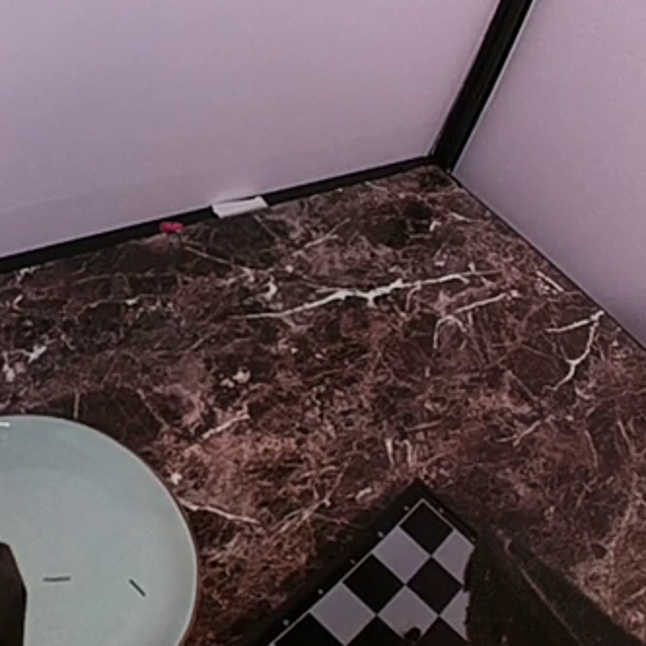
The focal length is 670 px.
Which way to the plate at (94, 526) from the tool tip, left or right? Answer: left
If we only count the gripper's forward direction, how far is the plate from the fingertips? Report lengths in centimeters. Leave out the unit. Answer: 20.8
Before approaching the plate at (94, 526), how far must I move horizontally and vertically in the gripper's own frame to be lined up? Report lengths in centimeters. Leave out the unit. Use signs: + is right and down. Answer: [-8.7, 23.5]
